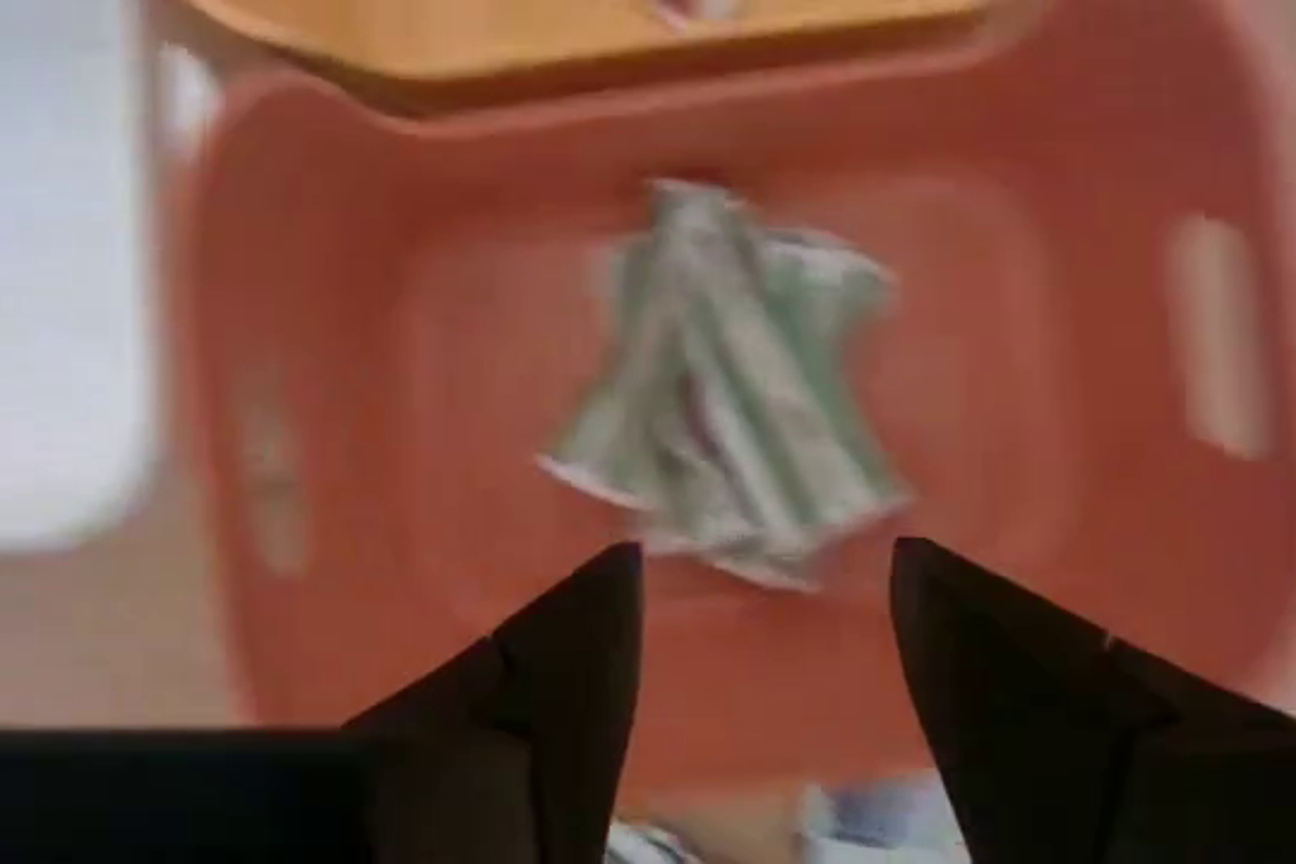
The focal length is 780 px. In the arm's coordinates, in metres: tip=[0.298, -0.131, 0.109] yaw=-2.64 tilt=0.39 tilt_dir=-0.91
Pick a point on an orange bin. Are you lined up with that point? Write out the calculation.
Orange bin: pixel (1030, 166)
Going straight down, the gripper lands at: (752, 517)
Gap right in the image ≈ 0.071 m
Gap up in the image ≈ 0.091 m
Image right, in the arm's axes = (cos(yaw), sin(yaw)) = (cos(-2.64), sin(-2.64)) = (-0.877, -0.481)
Image up, in the arm's axes = (-sin(yaw), cos(yaw)) = (0.481, -0.877)
Move = gap right × image right + gap up × image up = 0.071 × (-0.877, -0.481) + 0.091 × (0.481, -0.877) = (-0.018, -0.114) m
Goal = tip + move = (0.298, -0.131) + (-0.018, -0.114) = (0.280, -0.245) m
Length of the move = √((-0.018)² + (-0.114)²) = 0.115 m
Lined up (within 0.02 m)? 0.115 ≥ 0.02, so no
